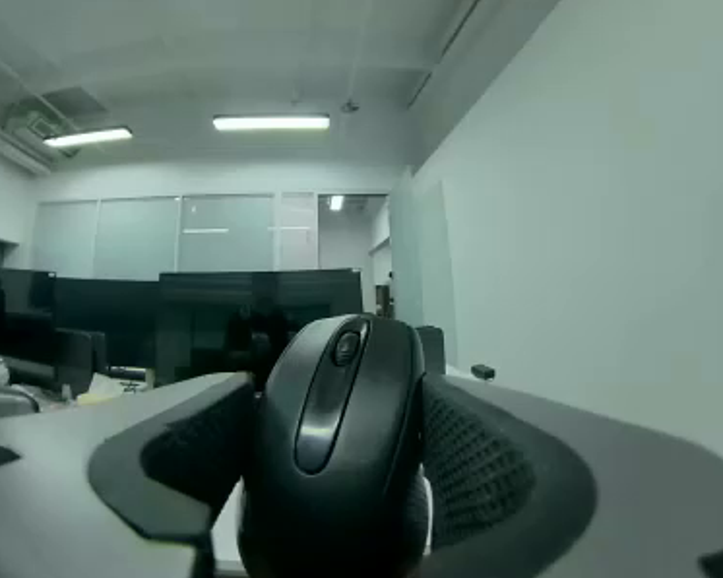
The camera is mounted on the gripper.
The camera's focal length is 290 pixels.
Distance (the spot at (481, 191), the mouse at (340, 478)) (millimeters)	2569
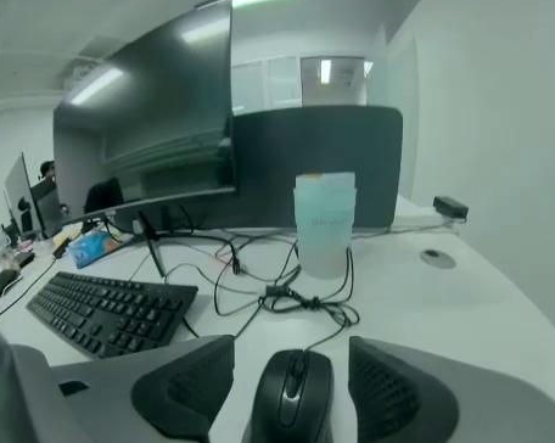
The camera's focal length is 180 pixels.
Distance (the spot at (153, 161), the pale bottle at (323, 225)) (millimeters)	317
